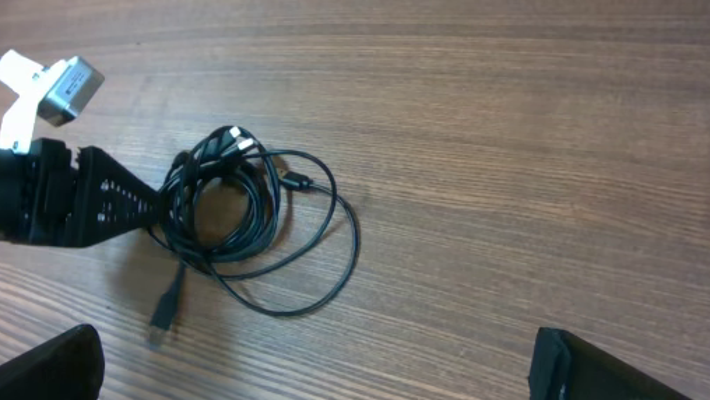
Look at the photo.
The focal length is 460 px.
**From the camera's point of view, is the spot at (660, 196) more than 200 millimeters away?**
yes

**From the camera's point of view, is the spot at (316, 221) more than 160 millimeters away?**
yes

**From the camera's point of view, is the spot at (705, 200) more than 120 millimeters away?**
yes

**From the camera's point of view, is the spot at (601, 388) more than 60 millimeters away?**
yes

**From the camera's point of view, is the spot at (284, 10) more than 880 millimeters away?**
no

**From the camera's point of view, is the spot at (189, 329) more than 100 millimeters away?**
yes

